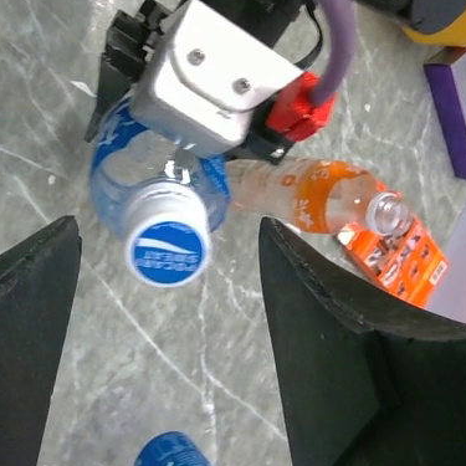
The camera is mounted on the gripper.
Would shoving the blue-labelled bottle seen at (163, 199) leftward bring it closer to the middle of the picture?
no
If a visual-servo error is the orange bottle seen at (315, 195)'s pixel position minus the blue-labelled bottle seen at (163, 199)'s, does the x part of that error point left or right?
right
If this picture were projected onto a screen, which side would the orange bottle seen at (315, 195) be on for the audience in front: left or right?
right
